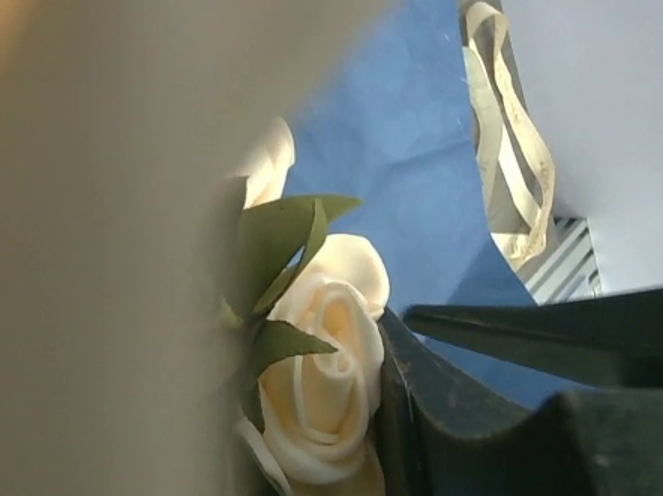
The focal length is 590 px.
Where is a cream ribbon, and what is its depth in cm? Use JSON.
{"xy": [495, 146], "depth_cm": 52.8}
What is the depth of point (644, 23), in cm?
52.8
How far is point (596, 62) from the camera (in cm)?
57.4
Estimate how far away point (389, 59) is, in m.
0.46
